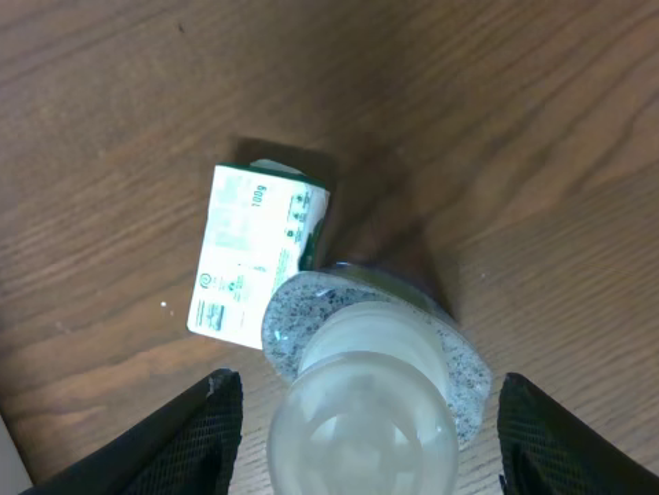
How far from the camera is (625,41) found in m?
0.220

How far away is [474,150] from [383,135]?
0.161 feet

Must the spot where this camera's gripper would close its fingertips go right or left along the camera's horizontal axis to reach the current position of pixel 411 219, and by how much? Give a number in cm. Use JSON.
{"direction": "right", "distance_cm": 3.7}

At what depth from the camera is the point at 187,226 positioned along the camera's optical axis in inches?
10.13

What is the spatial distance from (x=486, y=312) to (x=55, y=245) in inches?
9.74

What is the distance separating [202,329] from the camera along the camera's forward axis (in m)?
0.228

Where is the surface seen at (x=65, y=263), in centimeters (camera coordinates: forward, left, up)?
(26.9, 15.2, -0.9)

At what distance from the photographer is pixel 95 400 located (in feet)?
0.874

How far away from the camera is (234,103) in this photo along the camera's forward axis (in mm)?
253

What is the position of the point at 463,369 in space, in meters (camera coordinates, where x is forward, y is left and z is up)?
(0.136, -0.042, -0.038)

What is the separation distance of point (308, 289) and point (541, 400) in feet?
0.276

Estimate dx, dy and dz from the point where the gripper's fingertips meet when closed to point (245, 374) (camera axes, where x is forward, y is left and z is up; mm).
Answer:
(158, 54, -36)

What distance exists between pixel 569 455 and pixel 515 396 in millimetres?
23

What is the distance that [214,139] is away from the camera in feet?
0.836

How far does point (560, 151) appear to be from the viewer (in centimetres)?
22.5

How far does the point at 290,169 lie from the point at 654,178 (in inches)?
7.55

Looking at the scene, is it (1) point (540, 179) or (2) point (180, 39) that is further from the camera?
(2) point (180, 39)

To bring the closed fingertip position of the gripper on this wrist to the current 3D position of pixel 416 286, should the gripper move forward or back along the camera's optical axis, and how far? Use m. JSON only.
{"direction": "forward", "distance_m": 0.143}

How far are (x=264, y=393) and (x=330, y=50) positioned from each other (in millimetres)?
193

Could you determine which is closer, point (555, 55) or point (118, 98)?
point (555, 55)

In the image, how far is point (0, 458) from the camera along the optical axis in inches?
10.32

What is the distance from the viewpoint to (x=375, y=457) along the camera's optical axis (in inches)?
3.13

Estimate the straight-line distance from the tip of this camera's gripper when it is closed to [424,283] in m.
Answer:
0.149

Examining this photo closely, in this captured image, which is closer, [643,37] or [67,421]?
[643,37]

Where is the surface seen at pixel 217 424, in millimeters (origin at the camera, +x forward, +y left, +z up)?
(84, 20, -33)
